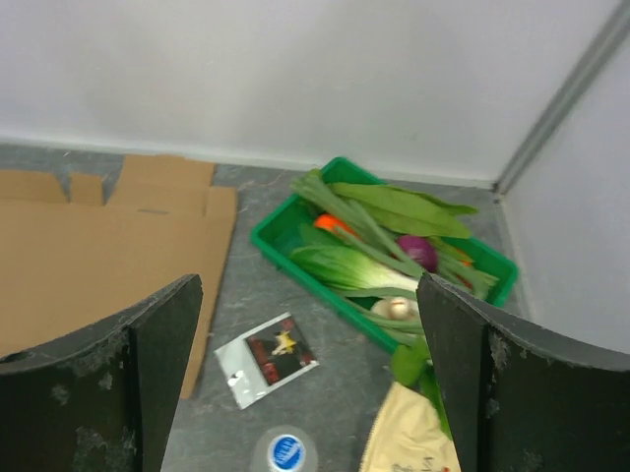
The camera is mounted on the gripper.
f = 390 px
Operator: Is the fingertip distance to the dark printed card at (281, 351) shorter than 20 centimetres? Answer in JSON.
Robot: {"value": false}
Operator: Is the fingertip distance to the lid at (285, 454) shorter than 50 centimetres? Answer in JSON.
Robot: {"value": true}
